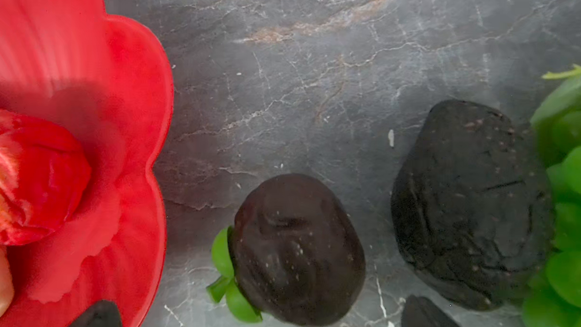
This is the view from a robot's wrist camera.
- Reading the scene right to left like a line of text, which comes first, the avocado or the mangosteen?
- the avocado
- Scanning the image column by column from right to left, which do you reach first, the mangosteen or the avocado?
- the avocado
